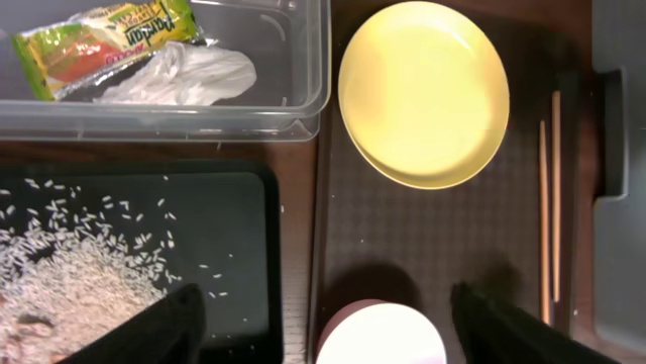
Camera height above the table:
31 cm.
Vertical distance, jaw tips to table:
22 cm.
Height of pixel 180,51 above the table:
4 cm.
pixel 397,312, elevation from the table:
5 cm.
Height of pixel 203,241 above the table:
0 cm.
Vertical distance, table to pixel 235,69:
3 cm.
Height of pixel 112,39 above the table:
2 cm.
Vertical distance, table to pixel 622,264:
3 cm.
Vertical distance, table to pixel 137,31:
2 cm.
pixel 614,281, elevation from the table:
2 cm.
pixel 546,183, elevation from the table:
0 cm.
